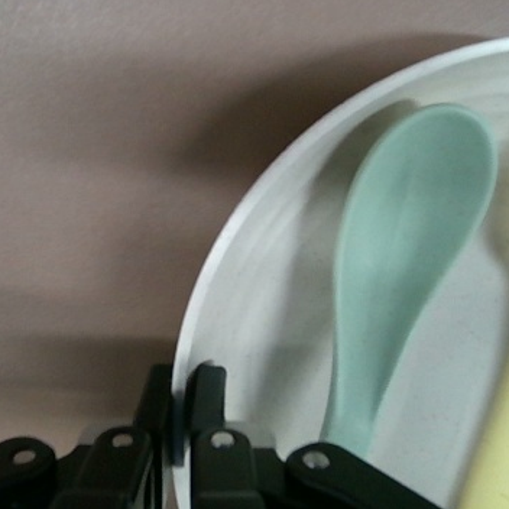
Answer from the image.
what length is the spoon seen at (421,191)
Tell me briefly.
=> It measures roughly 8.2 centimetres.
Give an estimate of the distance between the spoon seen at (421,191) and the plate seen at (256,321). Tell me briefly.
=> I'd say 5.9 centimetres.
